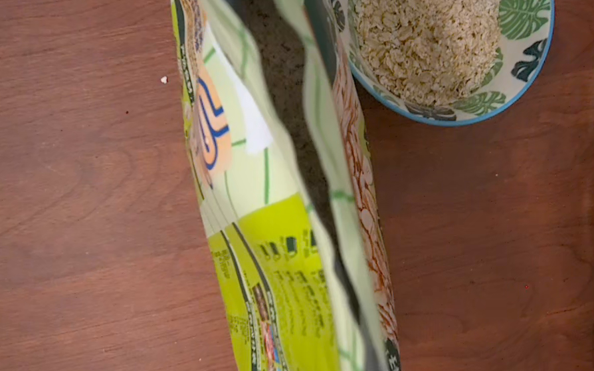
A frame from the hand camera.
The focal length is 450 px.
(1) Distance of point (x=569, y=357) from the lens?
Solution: 27.1 cm.
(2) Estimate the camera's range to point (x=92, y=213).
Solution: 27.6 cm.
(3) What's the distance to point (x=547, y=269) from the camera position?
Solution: 27.6 cm.
